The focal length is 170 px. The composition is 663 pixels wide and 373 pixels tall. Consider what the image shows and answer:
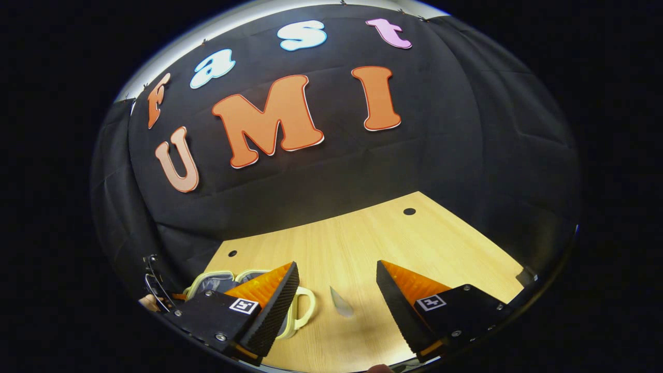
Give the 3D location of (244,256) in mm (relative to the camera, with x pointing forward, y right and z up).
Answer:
(602, -384, -326)

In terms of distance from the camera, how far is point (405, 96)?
1.685ft

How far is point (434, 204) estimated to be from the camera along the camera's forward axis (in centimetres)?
63.3

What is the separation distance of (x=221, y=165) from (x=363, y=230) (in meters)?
0.619

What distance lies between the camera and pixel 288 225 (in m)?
0.727

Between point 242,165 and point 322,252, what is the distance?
0.466 meters

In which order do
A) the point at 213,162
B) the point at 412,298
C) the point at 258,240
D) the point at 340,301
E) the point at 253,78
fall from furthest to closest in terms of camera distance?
the point at 258,240, the point at 213,162, the point at 253,78, the point at 340,301, the point at 412,298

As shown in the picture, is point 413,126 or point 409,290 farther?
point 413,126

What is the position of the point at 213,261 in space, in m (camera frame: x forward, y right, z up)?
(0.583, -0.582, -0.393)

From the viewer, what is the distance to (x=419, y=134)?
60.7 cm

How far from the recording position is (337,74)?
0.442 m

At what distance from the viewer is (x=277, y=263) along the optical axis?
21.32 inches

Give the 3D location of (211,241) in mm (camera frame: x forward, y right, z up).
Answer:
(711, -684, -324)

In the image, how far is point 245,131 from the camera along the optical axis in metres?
0.483

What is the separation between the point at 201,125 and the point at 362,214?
79.3 cm

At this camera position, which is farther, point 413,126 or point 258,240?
point 258,240

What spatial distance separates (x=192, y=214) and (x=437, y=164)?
1.259m

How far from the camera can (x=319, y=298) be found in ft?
1.216

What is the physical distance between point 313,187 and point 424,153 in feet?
1.742

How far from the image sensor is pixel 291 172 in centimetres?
60.2

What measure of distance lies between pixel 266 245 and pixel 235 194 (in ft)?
0.930

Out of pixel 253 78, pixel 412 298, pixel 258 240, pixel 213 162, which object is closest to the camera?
pixel 412 298
